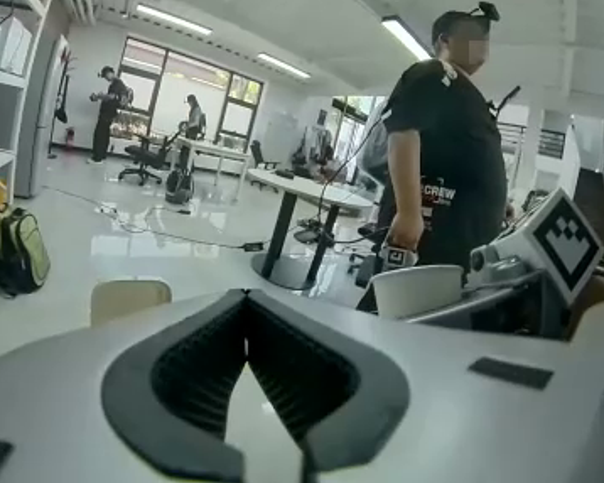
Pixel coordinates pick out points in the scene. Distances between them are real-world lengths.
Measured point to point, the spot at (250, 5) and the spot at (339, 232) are 3.407 m apart.
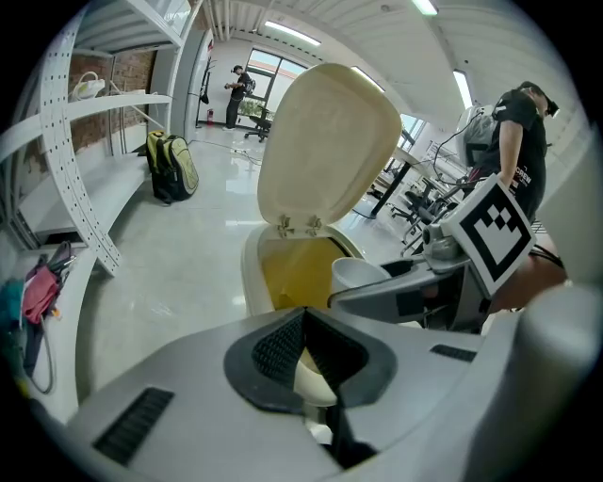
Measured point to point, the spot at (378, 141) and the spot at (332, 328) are 0.232 m apart.
